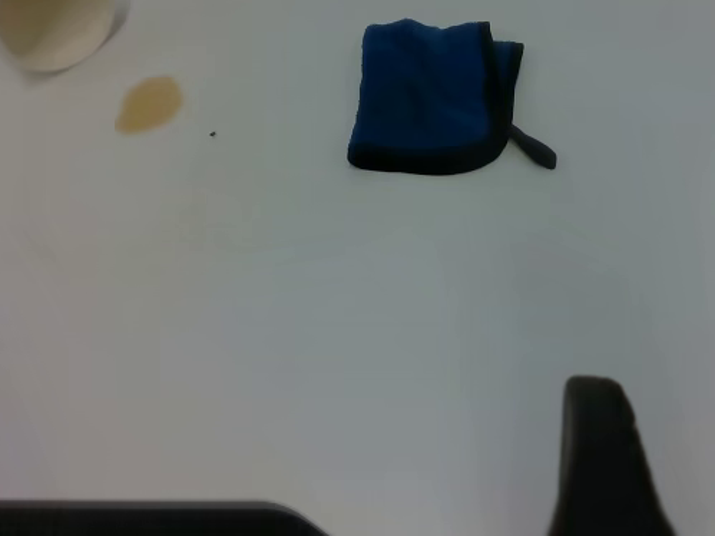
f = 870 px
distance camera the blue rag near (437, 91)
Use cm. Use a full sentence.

Looking through the camera, the blue rag near (437, 91) is about 59.1 centimeters away.

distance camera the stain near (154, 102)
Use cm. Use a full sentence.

Looking through the camera, the stain near (154, 102) is about 61.6 centimeters away.

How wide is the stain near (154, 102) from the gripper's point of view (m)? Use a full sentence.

The breadth of the stain near (154, 102) is about 0.049 meters.

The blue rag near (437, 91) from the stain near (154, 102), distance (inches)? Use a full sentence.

The Euclidean distance from the blue rag near (437, 91) to the stain near (154, 102) measures 7.9 inches.

